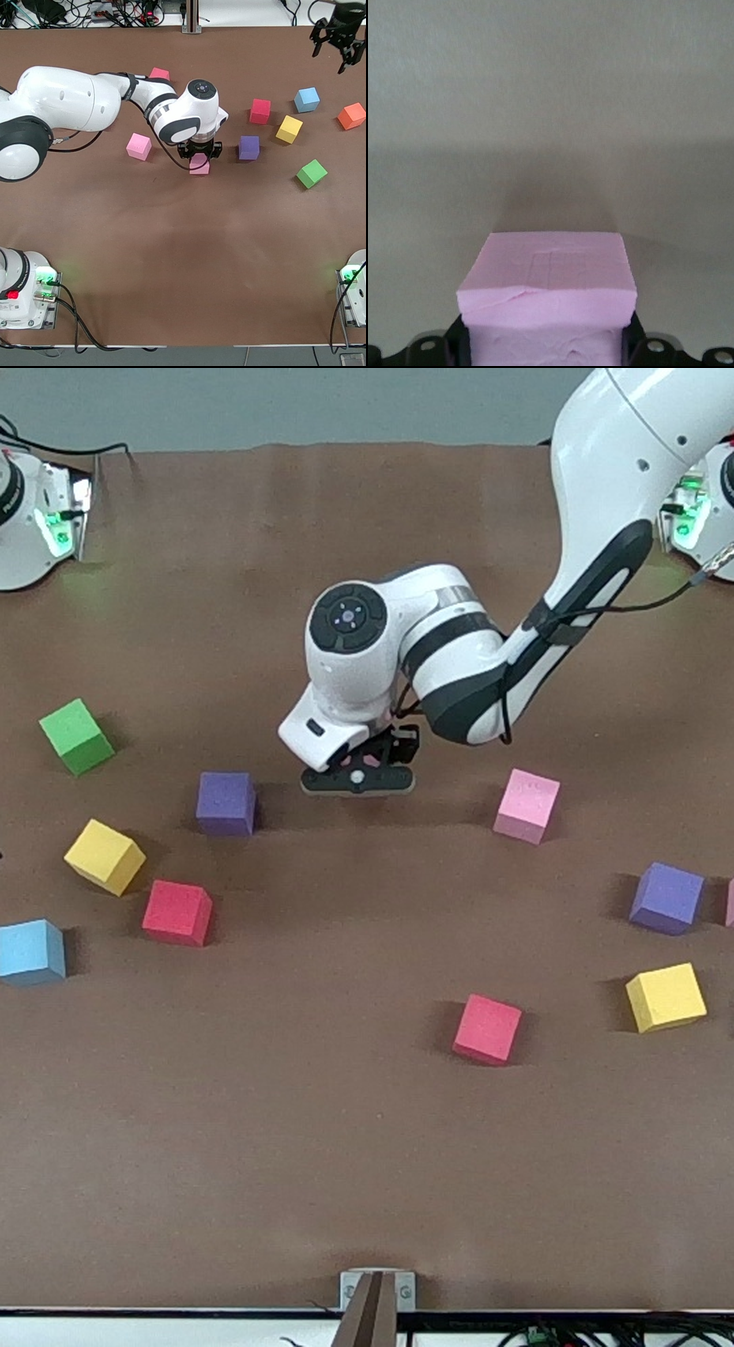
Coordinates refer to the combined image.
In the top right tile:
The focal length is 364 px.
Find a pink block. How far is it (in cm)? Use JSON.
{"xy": [547, 283], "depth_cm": 12.7}
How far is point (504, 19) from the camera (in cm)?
15.4
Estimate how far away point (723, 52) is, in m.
0.157
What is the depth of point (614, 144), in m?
0.166
